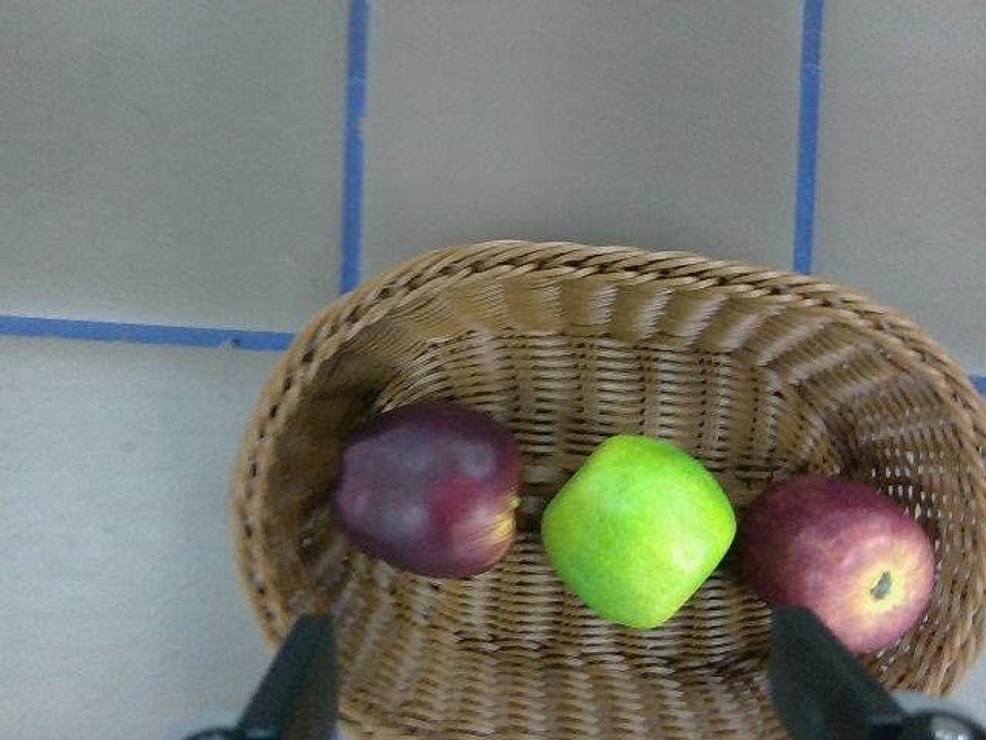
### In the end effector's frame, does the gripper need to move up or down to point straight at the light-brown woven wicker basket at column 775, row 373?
up

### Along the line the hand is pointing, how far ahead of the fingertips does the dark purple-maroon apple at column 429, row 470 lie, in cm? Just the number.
14

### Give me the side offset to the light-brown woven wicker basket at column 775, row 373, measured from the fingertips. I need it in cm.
right 13

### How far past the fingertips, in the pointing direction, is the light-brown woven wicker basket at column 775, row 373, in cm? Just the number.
21

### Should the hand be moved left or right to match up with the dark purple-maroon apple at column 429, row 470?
left

